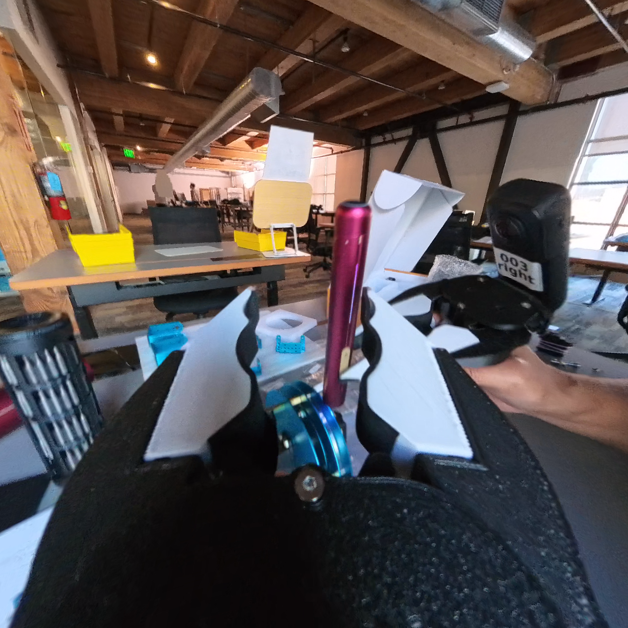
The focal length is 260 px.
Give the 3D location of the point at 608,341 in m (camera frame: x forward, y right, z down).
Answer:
(2.296, 2.567, 0.244)

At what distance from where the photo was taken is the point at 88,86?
484.3cm

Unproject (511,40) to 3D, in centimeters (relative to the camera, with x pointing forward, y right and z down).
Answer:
(301.6, 225.6, -313.2)

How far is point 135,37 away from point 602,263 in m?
6.691

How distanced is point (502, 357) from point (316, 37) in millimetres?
5059

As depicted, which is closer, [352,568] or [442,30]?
[352,568]

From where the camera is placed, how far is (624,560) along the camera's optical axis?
0.231 meters

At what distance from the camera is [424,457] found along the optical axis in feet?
0.202

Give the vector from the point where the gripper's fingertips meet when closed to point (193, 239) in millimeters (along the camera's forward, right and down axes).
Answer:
(1784, -886, -532)

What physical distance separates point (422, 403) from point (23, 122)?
2.859 metres

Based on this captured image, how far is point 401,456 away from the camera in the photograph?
6.6 centimetres

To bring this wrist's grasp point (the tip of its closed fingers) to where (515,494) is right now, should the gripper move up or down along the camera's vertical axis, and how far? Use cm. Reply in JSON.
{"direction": "down", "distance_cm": 5.1}

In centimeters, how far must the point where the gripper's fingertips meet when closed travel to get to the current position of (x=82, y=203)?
608.8

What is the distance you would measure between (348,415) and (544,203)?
318mm

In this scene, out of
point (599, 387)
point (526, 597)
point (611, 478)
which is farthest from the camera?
point (611, 478)

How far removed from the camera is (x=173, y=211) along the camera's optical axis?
1.870m

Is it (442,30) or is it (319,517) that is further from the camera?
(442,30)

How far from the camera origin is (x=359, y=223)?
139 mm

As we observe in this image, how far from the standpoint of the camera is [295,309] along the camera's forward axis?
29.96 inches

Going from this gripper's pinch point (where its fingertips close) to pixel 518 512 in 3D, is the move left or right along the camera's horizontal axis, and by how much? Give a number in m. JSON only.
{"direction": "right", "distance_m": 0.040}

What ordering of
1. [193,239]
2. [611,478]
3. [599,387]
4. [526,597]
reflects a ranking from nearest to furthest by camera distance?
1. [526,597]
2. [599,387]
3. [611,478]
4. [193,239]

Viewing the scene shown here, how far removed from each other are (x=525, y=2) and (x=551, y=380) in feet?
18.384

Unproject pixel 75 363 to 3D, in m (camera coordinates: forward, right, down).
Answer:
(0.255, -0.231, 0.048)

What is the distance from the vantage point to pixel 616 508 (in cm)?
27.2

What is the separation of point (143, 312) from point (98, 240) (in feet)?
5.524

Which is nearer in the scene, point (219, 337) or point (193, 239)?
point (219, 337)

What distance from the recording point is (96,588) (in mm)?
39
